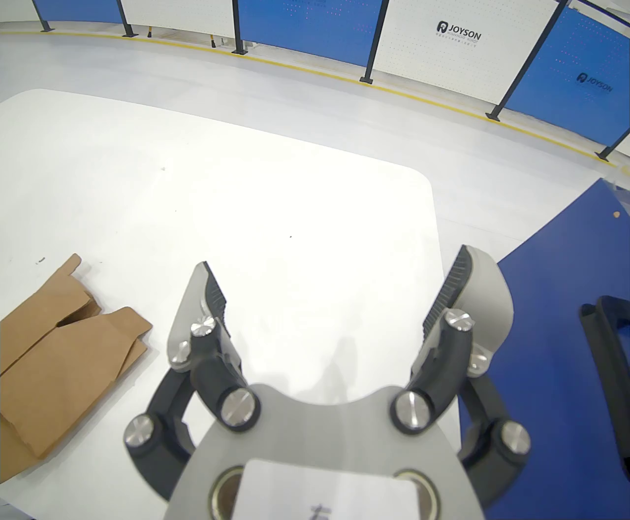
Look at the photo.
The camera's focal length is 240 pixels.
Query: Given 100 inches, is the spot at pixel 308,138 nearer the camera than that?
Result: yes
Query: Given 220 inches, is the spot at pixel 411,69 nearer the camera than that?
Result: yes
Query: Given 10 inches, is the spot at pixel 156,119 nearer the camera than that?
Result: no
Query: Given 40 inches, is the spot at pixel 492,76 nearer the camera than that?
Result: no
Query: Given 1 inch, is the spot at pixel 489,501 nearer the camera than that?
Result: no
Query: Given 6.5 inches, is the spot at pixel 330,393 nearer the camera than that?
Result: no
